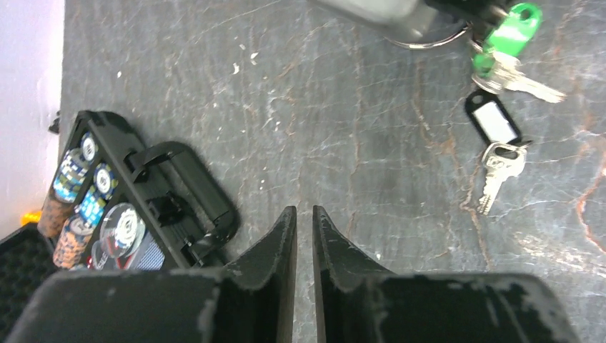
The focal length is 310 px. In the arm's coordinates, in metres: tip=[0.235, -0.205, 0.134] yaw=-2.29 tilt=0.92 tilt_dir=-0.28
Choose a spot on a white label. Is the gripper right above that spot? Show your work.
White label: at (495, 125)
Where the gripper would land: (378, 184)
Error right in the image ≈ 0.082 m
Error up in the image ≈ 0.046 m
Image right, in the arm's axes = (cos(yaw), sin(yaw)) = (cos(-2.29), sin(-2.29)) = (-0.659, -0.752)
Image up, in the arm's axes = (-sin(yaw), cos(yaw)) = (0.752, -0.659)
Move = error right · image right + error up · image up = 0.082 · (-0.659, -0.752) + 0.046 · (0.752, -0.659) = (-0.019, -0.092) m
Target = tip + move = (0.235, -0.205) + (-0.019, -0.092) = (0.216, -0.297) m
Length of the move = √((-0.019)² + (-0.092)²) = 0.094 m
Lined up (within 0.02 m)? 0.094 ≥ 0.02, so no
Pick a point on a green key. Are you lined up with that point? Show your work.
Green key: at (508, 39)
Where the gripper would land: (378, 184)
Error right in the image ≈ 0.086 m
Error up in the image ≈ 0.096 m
Image right, in the arm's axes = (cos(yaw), sin(yaw)) = (cos(-2.29), sin(-2.29)) = (-0.659, -0.752)
Image up, in the arm's axes = (-sin(yaw), cos(yaw)) = (0.752, -0.659)
Move = error right · image right + error up · image up = 0.086 · (-0.659, -0.752) + 0.096 · (0.752, -0.659) = (0.016, -0.128) m
Target = tip + move = (0.235, -0.205) + (0.016, -0.128) = (0.251, -0.333) m
Length of the move = √(0.016² + (-0.128)²) = 0.129 m
Lined up (within 0.02 m)? 0.129 ≥ 0.02, so no
